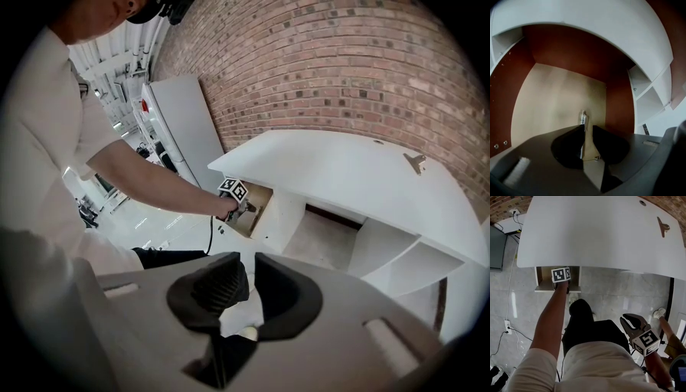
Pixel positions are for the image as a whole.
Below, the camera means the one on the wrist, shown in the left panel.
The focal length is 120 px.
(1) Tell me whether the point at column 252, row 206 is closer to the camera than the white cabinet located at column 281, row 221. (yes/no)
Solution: Yes.
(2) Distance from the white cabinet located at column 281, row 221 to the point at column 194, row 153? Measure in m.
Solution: Somewhere around 1.127 meters.
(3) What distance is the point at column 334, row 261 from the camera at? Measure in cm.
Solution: 66.7 centimeters.
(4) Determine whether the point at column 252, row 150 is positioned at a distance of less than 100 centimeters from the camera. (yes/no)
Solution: Yes.
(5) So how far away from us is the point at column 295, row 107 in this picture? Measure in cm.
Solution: That's 62.8 centimeters.
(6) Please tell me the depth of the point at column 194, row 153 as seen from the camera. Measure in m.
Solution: Maybe 1.174 meters.
